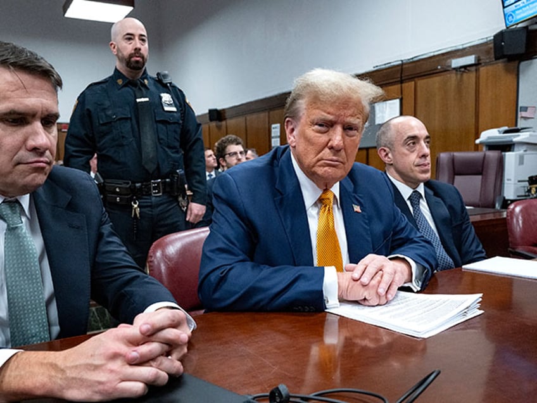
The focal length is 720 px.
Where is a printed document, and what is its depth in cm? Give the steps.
Location: (415, 312)
Opposite edges: (326, 311), (482, 311)
Size in pixels = 482 − 326 = 156 px
Actual size ≈ 29.5 cm
Depth = focal length × actual size ÷ size in pixels = 720 × 29.5 ÷ 156 = 136.2 cm
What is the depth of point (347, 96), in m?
1.567
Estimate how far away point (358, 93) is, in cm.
157.6
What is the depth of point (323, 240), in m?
1.569
